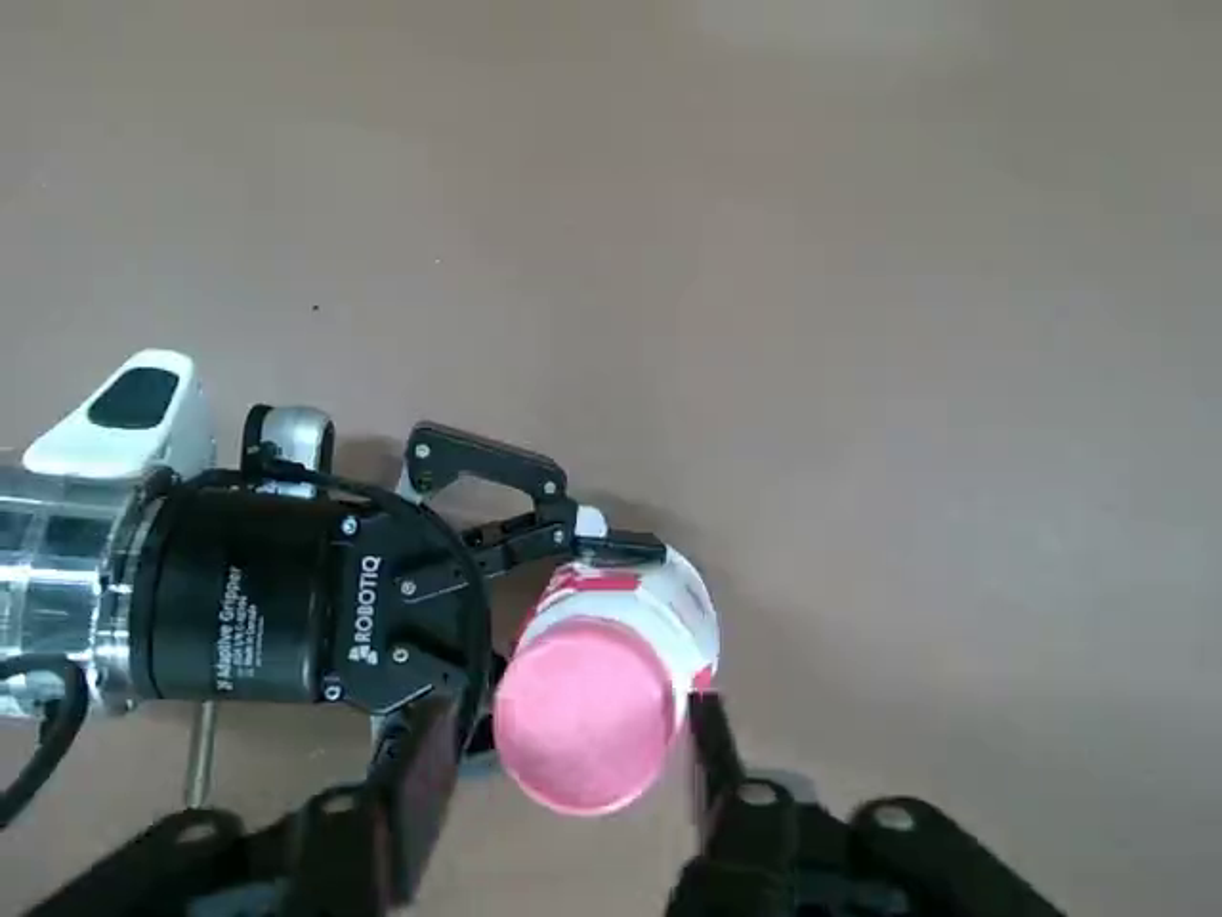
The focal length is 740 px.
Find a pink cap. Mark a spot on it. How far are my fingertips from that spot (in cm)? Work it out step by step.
Where the fingertips would meet: at (573, 721), depth ≈ 15.6 cm
Pink cap: at (583, 707), depth ≈ 16.7 cm
Forward = object depth - fingertip depth = 16.7 - 15.6 = 1.1 cm
Right of the fingertips ≈ 0.2 cm
Down from the fingertips ≈ 0.1 cm
Straight-line distance = √(forward² + right² + down²) = √(1.1² + 0.2² + 0.1²) = 1.1 cm
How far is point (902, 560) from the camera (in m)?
0.356
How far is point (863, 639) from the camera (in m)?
0.352
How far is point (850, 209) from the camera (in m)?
0.379
